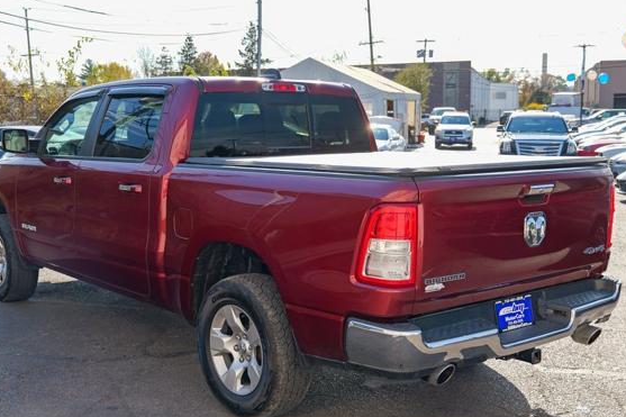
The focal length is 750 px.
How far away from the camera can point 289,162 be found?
4111 millimetres

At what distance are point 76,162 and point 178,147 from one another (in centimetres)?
124

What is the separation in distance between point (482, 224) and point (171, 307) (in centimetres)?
222

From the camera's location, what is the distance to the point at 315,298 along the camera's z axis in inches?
149

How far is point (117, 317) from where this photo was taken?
649 cm

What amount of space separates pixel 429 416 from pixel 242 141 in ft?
7.34

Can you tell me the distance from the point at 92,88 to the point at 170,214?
182cm

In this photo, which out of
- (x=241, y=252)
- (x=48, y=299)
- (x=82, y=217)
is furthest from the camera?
(x=48, y=299)

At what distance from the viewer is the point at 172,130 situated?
4898 millimetres

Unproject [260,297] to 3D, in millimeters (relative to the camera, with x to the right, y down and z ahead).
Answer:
(-287, 482, 4041)

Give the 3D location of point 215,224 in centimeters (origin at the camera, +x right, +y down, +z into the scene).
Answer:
(-57, 9, 434)

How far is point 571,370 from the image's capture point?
17.5ft

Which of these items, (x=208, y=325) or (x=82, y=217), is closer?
(x=208, y=325)

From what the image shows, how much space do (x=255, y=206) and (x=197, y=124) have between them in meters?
1.18

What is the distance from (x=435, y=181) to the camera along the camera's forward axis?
3581 millimetres

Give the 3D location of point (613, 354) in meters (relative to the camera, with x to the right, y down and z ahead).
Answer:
(2.28, 1.11, 5.70)

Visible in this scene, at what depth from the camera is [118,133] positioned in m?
5.44

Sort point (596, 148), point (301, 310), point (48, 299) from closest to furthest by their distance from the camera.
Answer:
point (301, 310), point (48, 299), point (596, 148)

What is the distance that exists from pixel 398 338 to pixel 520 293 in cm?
96

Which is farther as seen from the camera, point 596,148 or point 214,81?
point 596,148

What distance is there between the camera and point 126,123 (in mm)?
5387

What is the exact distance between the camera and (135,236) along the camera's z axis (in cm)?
502
